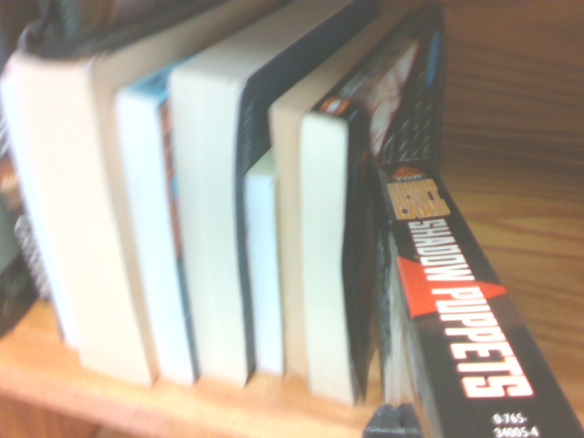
Q: Measured from the camera, is pixel (166, 306) farther than pixel (43, 73)? (yes/no)
A: Yes.
Q: Report the depth value at pixel (110, 161).
A: 19.3 centimetres.
Q: How far does the camera sit from pixel (479, 228)?
A: 33.7 centimetres.
